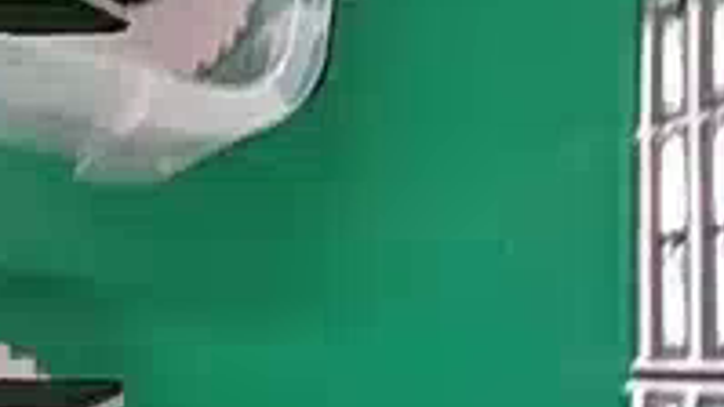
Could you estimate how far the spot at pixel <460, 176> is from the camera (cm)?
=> 46.9cm.
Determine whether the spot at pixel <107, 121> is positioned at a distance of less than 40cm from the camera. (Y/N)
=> Y.
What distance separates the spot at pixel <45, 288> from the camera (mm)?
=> 358mm.
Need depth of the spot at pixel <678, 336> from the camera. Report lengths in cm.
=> 47.4cm.
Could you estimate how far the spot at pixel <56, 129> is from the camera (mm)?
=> 321mm.
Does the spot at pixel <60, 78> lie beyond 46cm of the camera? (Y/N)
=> N.
